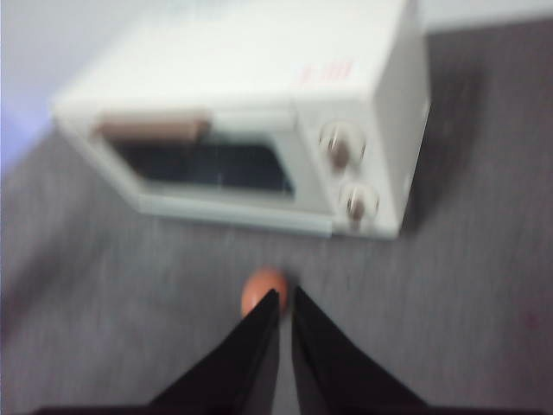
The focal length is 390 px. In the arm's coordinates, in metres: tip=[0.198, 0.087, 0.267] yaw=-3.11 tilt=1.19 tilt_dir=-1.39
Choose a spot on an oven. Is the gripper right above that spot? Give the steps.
Oven: at (258, 130)
Spot straight below the gripper: below the picture
Error right in the picture: about -0.049 m
Error up in the picture: about 0.218 m
Picture right, in the arm's axes = (cos(yaw), sin(yaw)) = (cos(-3.11), sin(-3.11)) = (-1.000, -0.032)
Picture up, in the arm's axes = (-sin(yaw), cos(yaw)) = (0.032, -1.000)
Move = error right * picture right + error up * picture up = -0.049 * (-1.000, -0.032) + 0.218 * (0.032, -1.000) = (0.056, -0.216) m
New position = tip + move = (0.198, 0.087) + (0.056, -0.216) = (0.254, -0.129) m
Distance to move = sqrt(0.056^2 + (-0.216)^2) = 0.223 m
Lined up (within 0.02 m)? 0.223 >= 0.02, so no
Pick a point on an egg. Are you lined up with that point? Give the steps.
Egg: at (258, 288)
Spot straight below the gripper: below the picture
Error right in the picture: about -0.099 m
Error up in the picture: about 0.150 m
Picture right, in the arm's axes = (cos(yaw), sin(yaw)) = (cos(-3.11), sin(-3.11)) = (-1.000, -0.032)
Picture up, in the arm's axes = (-sin(yaw), cos(yaw)) = (0.032, -1.000)
Move = error right * picture right + error up * picture up = -0.099 * (-1.000, -0.032) + 0.150 * (0.032, -1.000) = (0.104, -0.147) m
New position = tip + move = (0.198, 0.087) + (0.104, -0.147) = (0.302, -0.060) m
Distance to move = sqrt(0.104^2 + (-0.147)^2) = 0.180 m
Lined up (within 0.02 m)? 0.180 >= 0.02, so no
